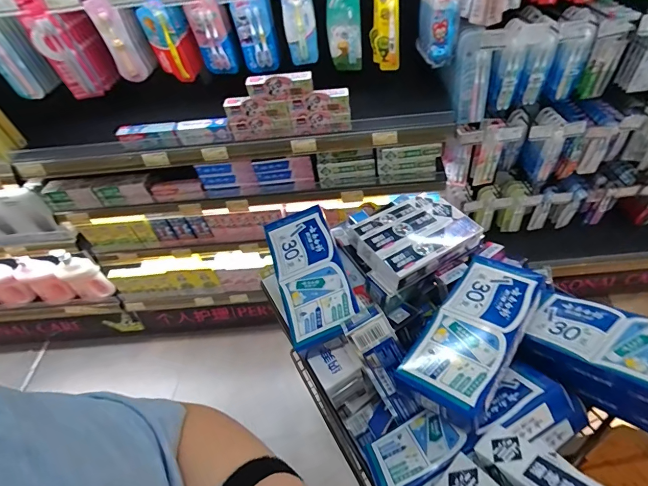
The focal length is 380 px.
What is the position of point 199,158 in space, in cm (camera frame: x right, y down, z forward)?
(-34.6, -24.1, 112.4)

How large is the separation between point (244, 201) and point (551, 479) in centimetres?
106.1

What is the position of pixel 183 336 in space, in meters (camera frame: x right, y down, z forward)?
(-0.626, 0.424, 1.799)

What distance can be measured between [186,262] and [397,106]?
937 mm

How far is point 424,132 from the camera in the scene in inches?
41.92

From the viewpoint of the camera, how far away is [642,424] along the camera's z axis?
15.14 inches

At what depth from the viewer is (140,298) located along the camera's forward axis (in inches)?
63.40

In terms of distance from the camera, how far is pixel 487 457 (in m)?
0.36

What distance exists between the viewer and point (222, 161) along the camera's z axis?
3.715ft

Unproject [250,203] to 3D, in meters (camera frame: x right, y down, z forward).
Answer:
(-0.223, -0.124, 1.216)

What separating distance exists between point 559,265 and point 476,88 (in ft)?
2.95

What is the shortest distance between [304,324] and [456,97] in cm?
85.5

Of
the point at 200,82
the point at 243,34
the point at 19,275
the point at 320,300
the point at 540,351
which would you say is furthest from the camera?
the point at 19,275

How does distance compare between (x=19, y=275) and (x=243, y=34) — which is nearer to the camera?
(x=243, y=34)

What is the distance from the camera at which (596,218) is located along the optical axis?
1.47 m

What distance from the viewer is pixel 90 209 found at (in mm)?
1275

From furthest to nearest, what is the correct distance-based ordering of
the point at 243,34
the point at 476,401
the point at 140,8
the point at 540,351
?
the point at 243,34 → the point at 140,8 → the point at 540,351 → the point at 476,401

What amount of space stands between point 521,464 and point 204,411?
290 millimetres

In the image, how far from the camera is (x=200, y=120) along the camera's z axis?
1081 mm

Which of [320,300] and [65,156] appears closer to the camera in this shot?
[320,300]

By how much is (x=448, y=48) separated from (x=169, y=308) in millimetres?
1412

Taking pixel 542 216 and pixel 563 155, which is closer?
pixel 563 155

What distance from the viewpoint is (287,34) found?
1026 mm
